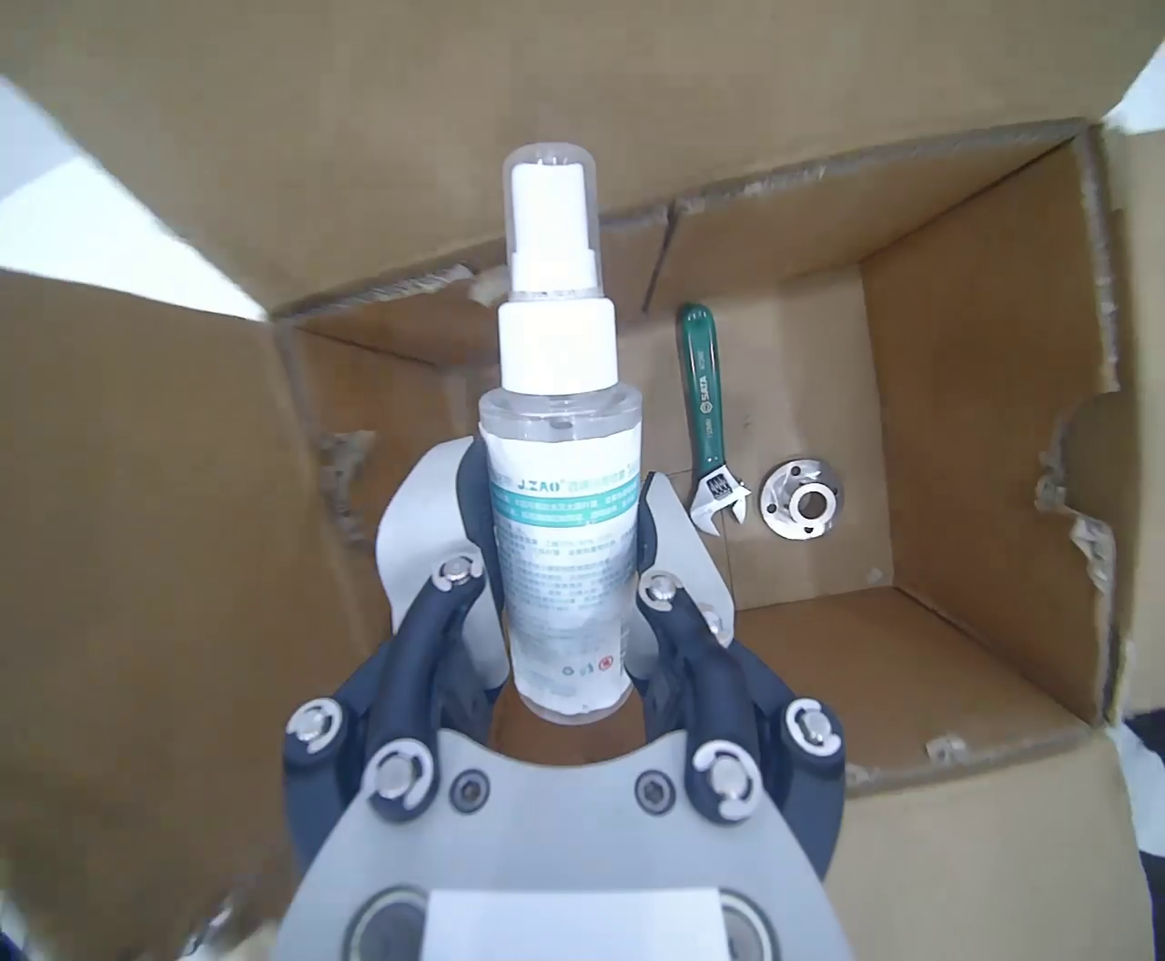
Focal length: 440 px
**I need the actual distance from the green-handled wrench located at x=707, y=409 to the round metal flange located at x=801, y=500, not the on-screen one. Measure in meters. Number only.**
0.088

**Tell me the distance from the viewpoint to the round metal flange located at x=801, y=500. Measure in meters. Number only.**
0.290

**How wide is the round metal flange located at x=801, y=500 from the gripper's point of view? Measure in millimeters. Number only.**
53

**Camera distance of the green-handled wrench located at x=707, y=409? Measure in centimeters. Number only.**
28.5

